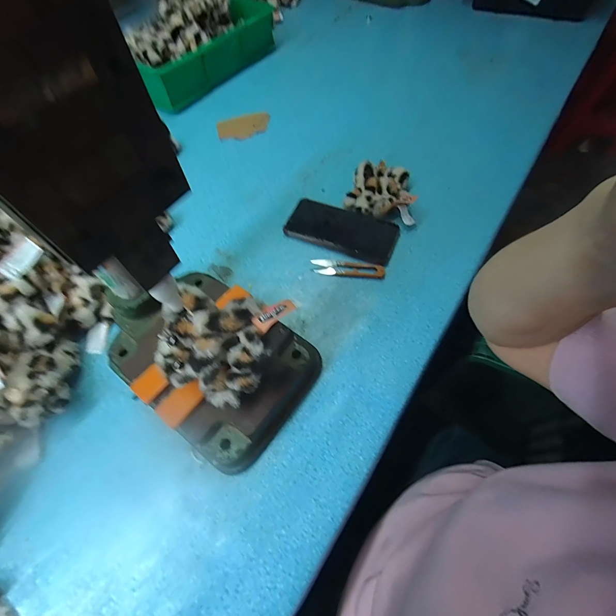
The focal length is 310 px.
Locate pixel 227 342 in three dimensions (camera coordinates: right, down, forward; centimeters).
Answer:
(-7.4, 3.2, 28.6)

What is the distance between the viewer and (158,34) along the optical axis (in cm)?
63.5

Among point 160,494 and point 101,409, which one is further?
point 101,409

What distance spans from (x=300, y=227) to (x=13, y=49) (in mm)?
388

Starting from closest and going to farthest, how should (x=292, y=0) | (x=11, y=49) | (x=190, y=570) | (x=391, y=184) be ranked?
(x=11, y=49)
(x=190, y=570)
(x=391, y=184)
(x=292, y=0)

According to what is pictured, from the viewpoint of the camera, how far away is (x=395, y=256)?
18.01 inches

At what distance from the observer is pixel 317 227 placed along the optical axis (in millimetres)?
475

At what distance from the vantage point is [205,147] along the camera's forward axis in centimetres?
59.4

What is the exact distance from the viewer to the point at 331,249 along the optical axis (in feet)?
1.525

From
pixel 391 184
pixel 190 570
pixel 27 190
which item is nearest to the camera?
pixel 27 190

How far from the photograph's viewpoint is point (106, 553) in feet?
0.968

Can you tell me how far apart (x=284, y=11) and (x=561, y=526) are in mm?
1203

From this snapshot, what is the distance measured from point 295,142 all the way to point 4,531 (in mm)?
674

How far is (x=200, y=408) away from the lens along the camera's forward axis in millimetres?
315

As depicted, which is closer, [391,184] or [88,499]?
[88,499]

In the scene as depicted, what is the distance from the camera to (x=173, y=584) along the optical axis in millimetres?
282

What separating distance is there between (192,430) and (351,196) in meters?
0.403

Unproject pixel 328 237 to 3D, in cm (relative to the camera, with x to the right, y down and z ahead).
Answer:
(3.1, -10.5, 46.7)

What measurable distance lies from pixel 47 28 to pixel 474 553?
386 millimetres

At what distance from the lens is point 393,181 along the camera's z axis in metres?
0.497

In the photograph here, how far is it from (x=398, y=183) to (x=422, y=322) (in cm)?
23.9

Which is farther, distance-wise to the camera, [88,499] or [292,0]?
[292,0]

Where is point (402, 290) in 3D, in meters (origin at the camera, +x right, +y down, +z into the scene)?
(0.132, -0.024, 0.432)
